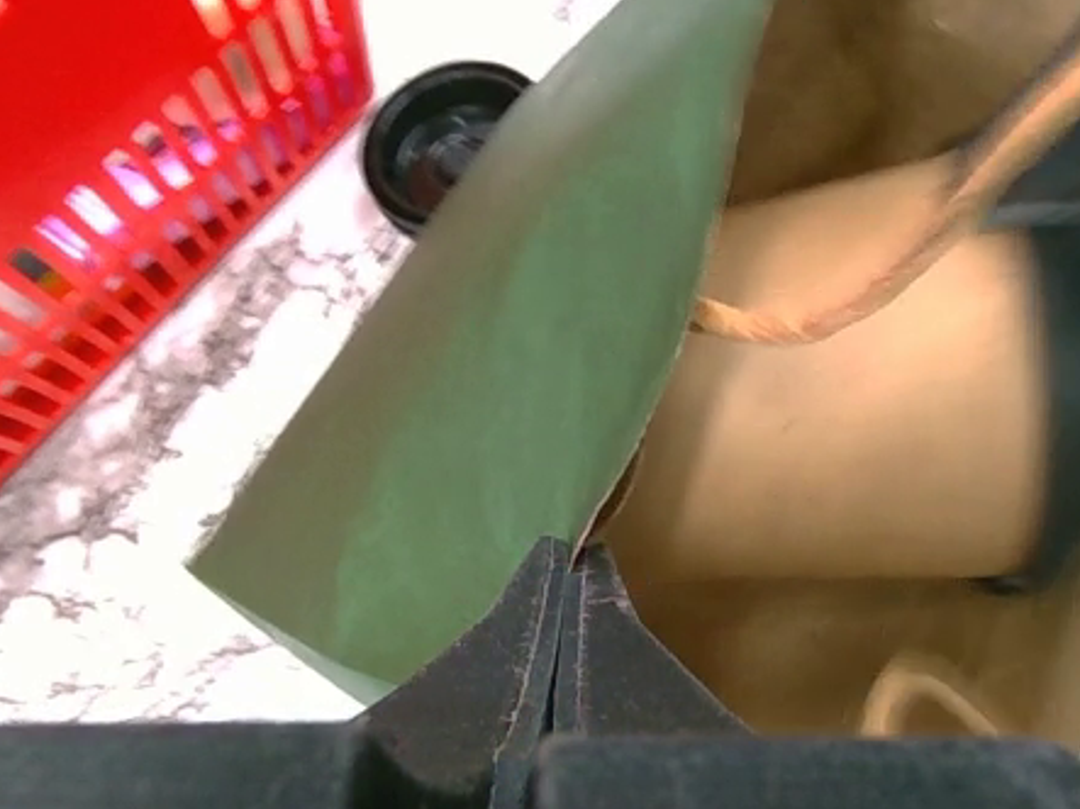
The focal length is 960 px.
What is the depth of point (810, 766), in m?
0.03
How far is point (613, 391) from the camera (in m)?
0.15
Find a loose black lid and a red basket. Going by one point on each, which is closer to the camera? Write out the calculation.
Loose black lid: at (437, 132), depth ≈ 44.8 cm
Red basket: at (47, 186), depth ≈ 32.3 cm
Comparison: 32.3 < 44.8
Closer: red basket
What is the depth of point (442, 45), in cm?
48.2
